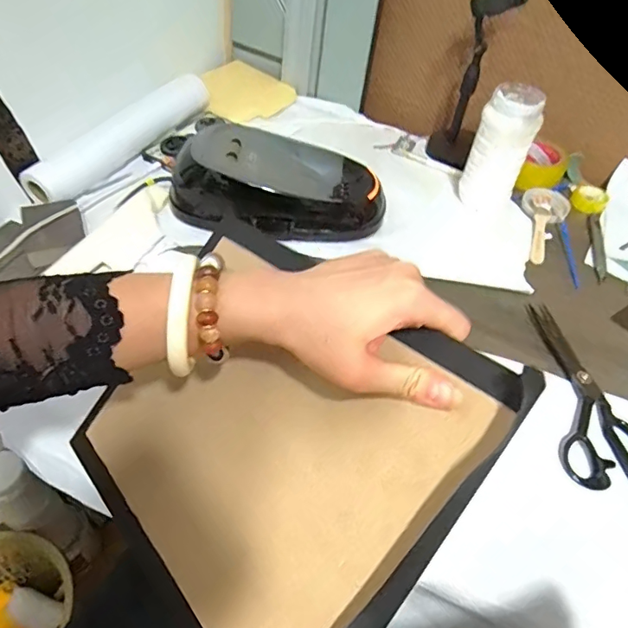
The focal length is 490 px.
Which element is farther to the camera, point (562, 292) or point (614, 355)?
point (562, 292)

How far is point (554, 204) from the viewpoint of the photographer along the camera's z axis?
76.9cm

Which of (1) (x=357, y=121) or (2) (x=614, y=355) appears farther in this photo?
(1) (x=357, y=121)

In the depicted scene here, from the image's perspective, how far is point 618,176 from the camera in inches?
32.14

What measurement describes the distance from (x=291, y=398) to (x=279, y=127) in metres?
0.674

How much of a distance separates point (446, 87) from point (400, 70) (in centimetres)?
8.6

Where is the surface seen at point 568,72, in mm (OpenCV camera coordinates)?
(405, -384, 784)

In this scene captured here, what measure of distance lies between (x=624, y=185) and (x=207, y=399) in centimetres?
78.6

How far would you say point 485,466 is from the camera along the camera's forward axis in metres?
0.264

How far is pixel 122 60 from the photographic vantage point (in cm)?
84.5

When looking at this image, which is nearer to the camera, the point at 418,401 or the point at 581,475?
the point at 418,401

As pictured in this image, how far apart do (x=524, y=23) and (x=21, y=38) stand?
0.730m

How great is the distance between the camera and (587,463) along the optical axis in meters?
0.495

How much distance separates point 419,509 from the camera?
0.885 ft

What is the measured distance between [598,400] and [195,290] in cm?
46.9

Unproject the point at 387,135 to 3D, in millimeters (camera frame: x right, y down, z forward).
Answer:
(130, -317, 874)

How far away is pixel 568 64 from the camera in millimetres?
779

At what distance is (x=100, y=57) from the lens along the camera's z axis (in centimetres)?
81.2

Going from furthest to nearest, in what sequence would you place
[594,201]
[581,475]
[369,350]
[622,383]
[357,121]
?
[357,121] → [594,201] → [622,383] → [581,475] → [369,350]

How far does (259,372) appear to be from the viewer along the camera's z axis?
355 millimetres

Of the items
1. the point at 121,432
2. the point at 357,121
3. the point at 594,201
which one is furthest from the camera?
the point at 357,121

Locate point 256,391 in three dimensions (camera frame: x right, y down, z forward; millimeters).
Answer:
(-41, 55, 352)

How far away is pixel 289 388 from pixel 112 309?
0.124 metres
